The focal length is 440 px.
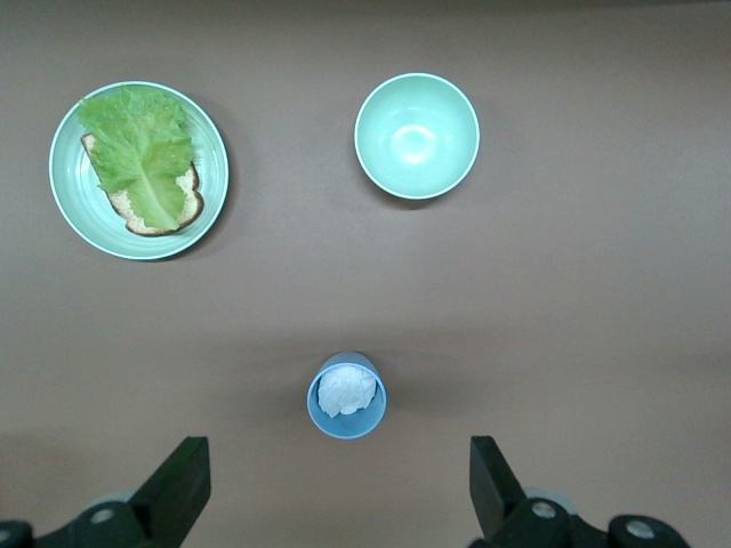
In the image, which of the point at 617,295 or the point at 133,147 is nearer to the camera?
the point at 133,147

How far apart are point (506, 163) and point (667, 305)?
27.0cm

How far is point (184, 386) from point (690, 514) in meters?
0.664

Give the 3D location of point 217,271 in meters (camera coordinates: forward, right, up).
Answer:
(0.528, -0.181, 0.009)

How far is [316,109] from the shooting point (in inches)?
20.44

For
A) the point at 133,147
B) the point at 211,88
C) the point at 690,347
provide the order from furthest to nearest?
the point at 690,347 → the point at 211,88 → the point at 133,147

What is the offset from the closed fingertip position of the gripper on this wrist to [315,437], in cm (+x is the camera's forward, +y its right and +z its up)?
(38.3, -5.6, -13.5)

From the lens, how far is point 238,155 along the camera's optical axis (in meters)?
0.520

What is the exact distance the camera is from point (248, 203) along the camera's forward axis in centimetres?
52.4

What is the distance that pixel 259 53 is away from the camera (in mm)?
513

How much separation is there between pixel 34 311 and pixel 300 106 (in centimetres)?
40.0

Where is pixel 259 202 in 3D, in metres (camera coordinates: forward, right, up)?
(0.524, -0.129, 0.091)

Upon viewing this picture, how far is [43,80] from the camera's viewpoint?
50.7 centimetres

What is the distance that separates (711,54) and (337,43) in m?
0.448

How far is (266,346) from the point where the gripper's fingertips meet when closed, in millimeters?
390

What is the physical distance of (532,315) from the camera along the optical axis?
1.785ft

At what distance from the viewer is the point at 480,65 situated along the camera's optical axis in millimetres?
522

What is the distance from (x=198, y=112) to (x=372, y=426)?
392 mm

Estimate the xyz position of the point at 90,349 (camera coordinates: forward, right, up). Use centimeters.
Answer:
(53.0, -33.6, -8.6)

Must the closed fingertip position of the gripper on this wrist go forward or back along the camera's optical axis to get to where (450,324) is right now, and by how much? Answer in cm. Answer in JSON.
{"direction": "forward", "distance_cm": 37.8}

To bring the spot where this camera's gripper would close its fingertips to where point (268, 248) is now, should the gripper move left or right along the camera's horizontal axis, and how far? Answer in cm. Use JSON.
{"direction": "left", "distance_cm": 10.9}

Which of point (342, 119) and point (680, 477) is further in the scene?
point (680, 477)

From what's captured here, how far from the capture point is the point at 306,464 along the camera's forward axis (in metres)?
0.549

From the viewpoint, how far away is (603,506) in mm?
564

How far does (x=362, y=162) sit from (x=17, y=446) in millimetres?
538

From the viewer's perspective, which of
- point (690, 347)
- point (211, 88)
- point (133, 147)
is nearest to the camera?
point (133, 147)

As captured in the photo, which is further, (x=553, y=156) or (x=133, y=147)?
(x=553, y=156)
